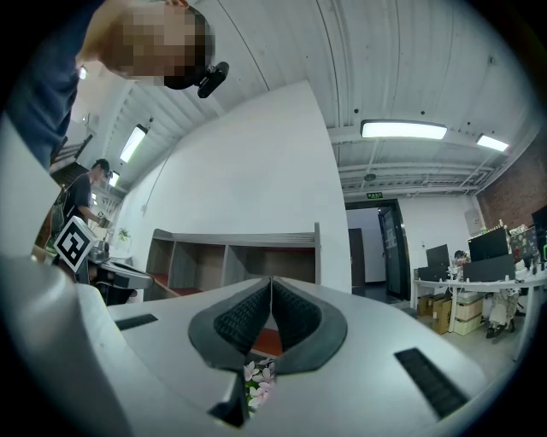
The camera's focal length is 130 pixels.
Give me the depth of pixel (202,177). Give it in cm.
81
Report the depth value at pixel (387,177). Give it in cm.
213
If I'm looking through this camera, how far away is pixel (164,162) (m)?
1.46
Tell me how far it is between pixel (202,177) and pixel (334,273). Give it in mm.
924
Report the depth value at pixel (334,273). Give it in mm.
352
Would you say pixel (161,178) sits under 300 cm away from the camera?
Yes.
